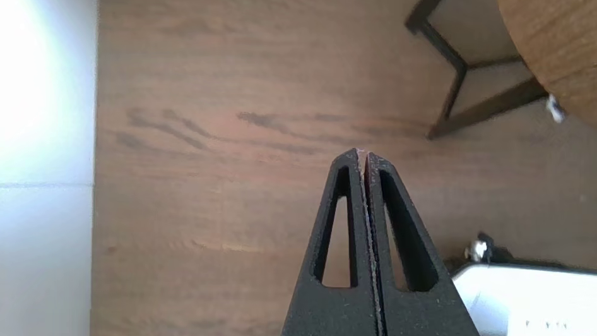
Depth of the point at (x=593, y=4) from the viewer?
~10.4 inches
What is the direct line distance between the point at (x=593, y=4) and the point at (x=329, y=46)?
~22.2 inches
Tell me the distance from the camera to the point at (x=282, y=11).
~31.4 inches
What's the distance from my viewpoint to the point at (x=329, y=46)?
~31.3 inches
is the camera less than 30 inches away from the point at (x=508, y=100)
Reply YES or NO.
YES
